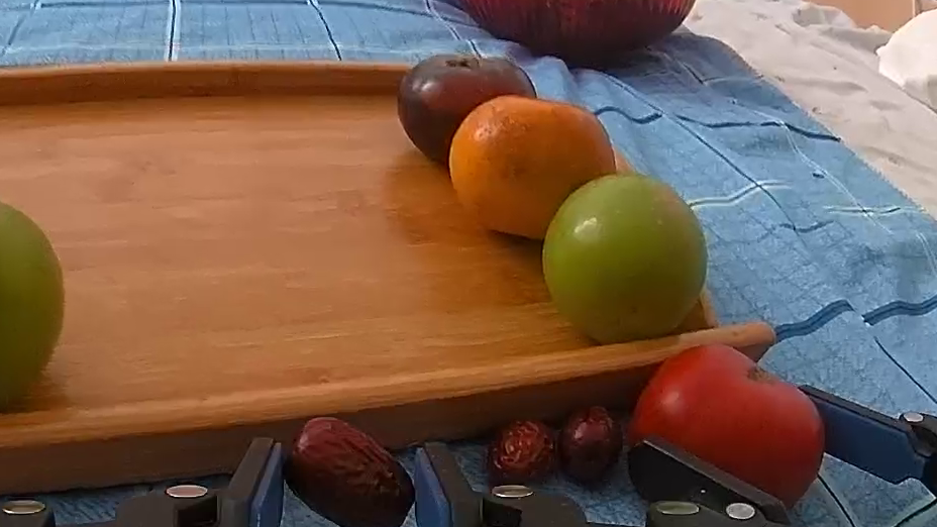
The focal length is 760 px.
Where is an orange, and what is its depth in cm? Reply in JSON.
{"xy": [522, 151], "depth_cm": 27.3}
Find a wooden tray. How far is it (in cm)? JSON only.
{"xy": [265, 261], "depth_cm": 27.1}
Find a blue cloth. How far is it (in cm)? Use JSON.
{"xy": [881, 307], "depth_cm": 30.7}
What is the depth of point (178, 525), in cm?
9.6
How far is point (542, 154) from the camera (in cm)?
27.2
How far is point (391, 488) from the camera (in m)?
0.148
